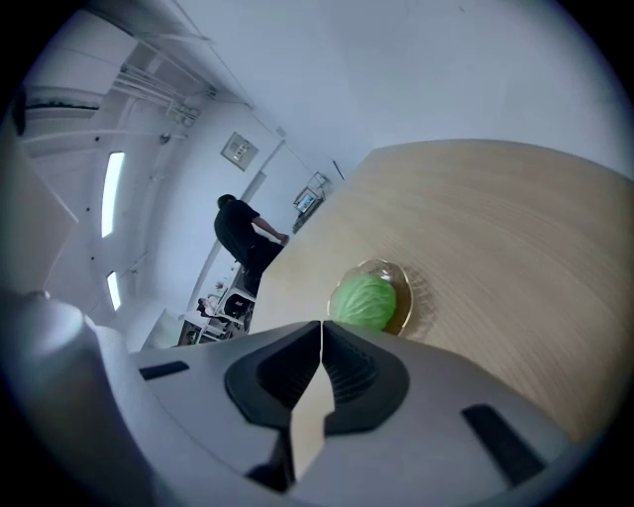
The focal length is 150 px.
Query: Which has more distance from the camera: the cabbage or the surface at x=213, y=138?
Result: the surface at x=213, y=138
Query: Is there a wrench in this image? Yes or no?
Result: no
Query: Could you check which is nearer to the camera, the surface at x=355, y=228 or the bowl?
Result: the bowl
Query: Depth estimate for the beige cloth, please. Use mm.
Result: I don't see the beige cloth anywhere in the frame.
